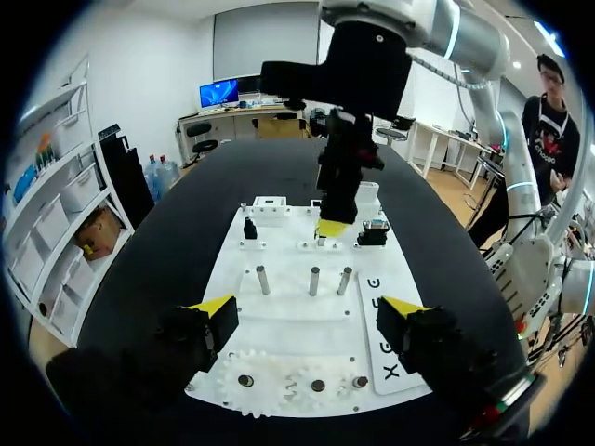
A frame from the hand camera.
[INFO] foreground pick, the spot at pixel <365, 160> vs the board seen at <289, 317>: the spot at pixel <365, 160>
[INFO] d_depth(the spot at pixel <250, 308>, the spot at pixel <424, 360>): 13.2 centimeters
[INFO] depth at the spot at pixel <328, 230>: 16.8 centimeters
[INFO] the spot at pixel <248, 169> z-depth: 47.4 centimeters
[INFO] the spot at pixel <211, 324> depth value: 7.2 centimeters
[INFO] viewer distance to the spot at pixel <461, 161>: 244.9 centimeters
